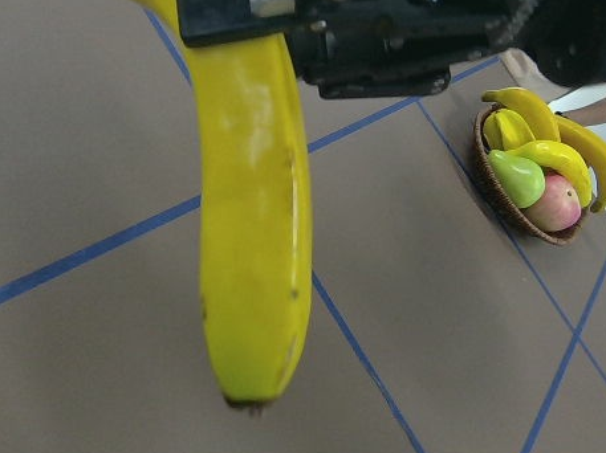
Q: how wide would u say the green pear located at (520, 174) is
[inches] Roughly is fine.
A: about 2 in
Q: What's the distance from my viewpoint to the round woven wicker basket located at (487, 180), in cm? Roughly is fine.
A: about 88 cm
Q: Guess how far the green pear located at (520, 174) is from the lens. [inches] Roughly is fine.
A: about 34 in
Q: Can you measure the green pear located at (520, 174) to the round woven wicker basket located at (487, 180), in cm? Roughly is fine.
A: about 4 cm
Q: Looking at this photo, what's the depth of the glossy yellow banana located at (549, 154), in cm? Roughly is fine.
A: about 89 cm
